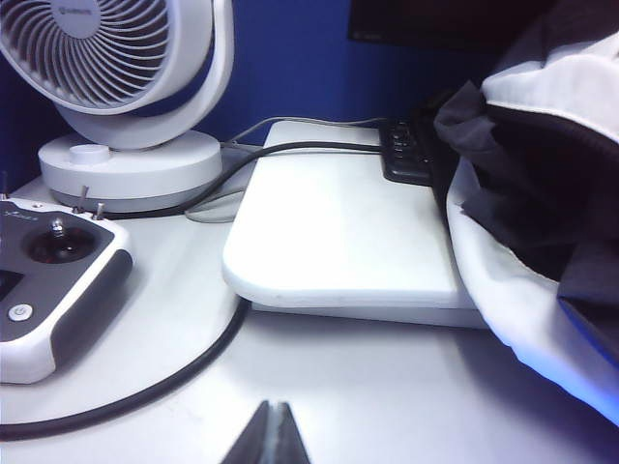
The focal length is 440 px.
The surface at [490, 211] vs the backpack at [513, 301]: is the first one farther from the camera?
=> yes
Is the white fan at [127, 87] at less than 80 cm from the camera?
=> yes
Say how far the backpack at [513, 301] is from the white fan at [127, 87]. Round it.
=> 40 cm
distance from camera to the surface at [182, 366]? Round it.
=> 30 cm
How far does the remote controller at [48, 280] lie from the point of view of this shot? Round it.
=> 29 cm
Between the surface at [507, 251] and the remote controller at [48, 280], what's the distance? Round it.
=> 31 cm
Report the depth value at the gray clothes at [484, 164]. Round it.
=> 31 cm
